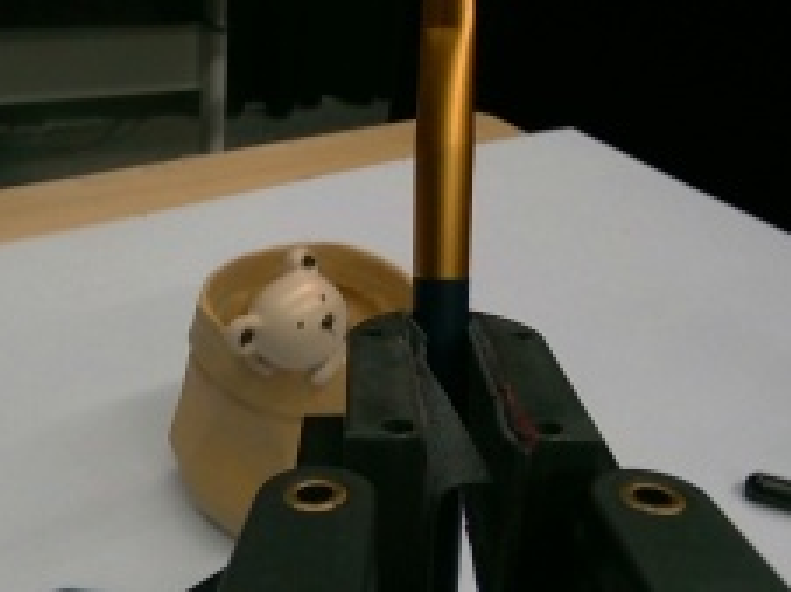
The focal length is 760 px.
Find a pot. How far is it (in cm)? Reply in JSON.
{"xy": [260, 397], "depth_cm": 22.3}
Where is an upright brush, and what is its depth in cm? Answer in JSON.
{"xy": [446, 148], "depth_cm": 10.9}
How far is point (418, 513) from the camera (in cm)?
7.6
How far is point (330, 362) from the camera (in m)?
0.216
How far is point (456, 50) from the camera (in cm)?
11.0
